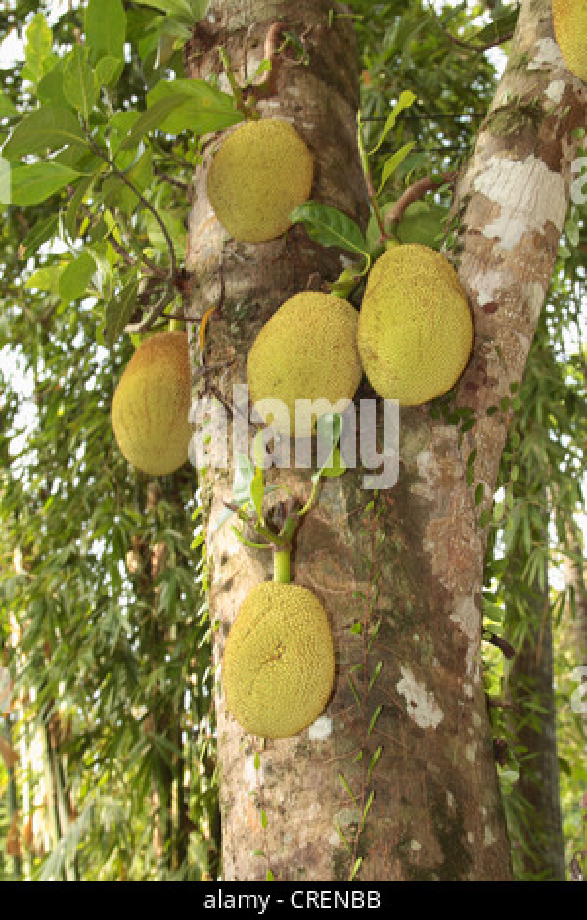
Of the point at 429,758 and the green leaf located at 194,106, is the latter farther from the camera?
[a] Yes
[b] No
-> a
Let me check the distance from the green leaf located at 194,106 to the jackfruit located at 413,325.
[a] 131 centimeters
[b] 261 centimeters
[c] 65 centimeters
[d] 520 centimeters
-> c
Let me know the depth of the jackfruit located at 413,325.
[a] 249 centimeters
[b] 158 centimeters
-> a
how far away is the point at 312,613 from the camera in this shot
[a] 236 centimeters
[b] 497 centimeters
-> a
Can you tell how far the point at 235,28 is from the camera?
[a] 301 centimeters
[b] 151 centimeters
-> a
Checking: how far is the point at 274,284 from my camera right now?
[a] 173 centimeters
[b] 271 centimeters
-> b
